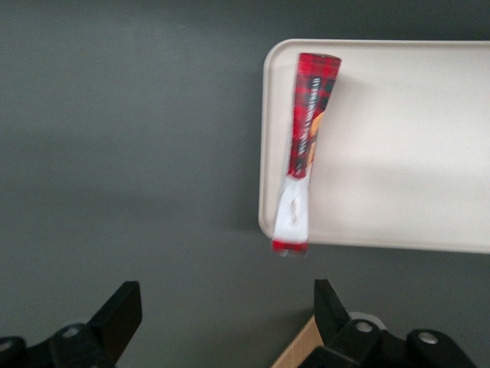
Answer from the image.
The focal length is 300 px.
how much to nudge the hand left or right for the tray at <400, 174>
(Unit: centimetres) Roughly is fine. Say it as you would aloud.
Right: twenty-one centimetres
Tell me the along-axis distance from the gripper's tips to the tray at <400, 174>. (Unit: centimetres) Roughly is fine. Say it as you would aloud.
Twenty-three centimetres
Going by the picture from the wrist, should the gripper shift up or shift down to point at the tray at <400, 174>?
Up
